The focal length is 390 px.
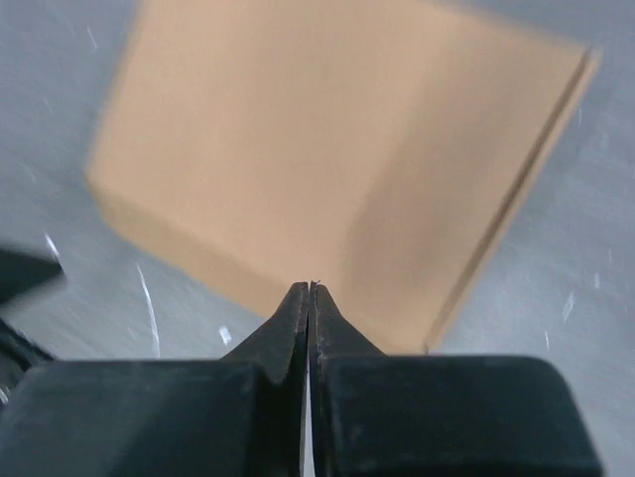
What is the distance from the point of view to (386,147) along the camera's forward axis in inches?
8.67

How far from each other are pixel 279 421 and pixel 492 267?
255 millimetres

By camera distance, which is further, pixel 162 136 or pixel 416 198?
pixel 162 136

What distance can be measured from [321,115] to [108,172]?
15.2 cm

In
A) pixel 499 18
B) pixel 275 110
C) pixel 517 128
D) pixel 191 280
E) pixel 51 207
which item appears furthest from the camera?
pixel 51 207

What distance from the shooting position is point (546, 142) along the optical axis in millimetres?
202

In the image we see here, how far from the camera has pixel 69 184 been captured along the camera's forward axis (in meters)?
0.35

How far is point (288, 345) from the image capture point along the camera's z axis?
8.7 cm

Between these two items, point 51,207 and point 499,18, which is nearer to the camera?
point 499,18

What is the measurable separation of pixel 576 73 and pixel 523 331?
6.56 inches

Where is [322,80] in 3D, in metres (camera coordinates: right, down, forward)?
(0.006, -0.094, 0.225)

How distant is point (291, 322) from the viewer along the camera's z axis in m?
0.10

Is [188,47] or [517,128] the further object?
[188,47]

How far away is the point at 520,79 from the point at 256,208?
0.16 meters

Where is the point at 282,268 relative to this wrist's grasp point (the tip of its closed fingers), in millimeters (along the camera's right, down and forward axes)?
(-16, -2, 92)

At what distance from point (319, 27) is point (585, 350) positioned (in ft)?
0.89

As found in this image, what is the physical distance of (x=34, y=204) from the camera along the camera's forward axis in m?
0.36

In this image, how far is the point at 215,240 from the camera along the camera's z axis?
25.1cm

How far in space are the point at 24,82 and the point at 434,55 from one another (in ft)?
1.17

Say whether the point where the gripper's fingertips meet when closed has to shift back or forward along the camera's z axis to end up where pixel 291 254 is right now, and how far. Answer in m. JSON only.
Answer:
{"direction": "forward", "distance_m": 0.090}

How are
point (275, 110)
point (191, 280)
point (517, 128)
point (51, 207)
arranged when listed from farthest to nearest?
1. point (51, 207)
2. point (191, 280)
3. point (275, 110)
4. point (517, 128)

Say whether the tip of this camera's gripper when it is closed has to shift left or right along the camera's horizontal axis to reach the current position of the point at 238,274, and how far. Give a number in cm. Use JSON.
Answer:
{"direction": "left", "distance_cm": 4.5}

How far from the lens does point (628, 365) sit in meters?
0.26

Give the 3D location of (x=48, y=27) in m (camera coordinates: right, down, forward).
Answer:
(-0.231, -0.188, 0.337)

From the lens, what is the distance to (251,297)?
0.823 feet

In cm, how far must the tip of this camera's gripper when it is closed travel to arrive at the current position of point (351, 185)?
9.6

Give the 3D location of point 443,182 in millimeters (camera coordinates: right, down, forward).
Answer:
(72, -34, 215)
